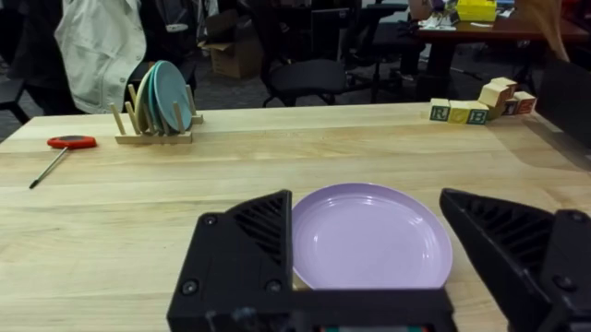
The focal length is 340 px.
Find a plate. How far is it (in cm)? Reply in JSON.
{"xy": [169, 81], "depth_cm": 55.4}
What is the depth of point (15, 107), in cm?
121.1
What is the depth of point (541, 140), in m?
0.542
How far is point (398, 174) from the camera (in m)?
0.479
